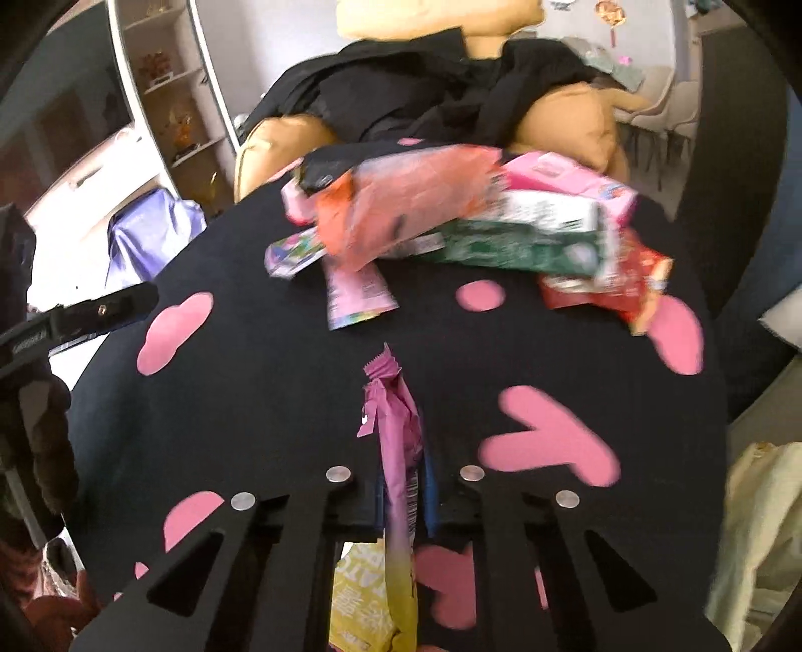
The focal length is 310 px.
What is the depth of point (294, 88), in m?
0.438
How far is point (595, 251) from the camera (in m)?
0.146
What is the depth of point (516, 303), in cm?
19.1
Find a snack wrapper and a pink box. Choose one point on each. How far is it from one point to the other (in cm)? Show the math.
Snack wrapper: at (360, 295), depth ≈ 18.9 cm
Pink box: at (536, 170), depth ≈ 21.7 cm
Gap across the image ≈ 18.0 cm
Depth gap = 21.7 − 18.9 = 2.8 cm
Straight-line distance = √(gap across the image² + depth gap²) = √(18.0² + 2.8²) = 18.2 cm
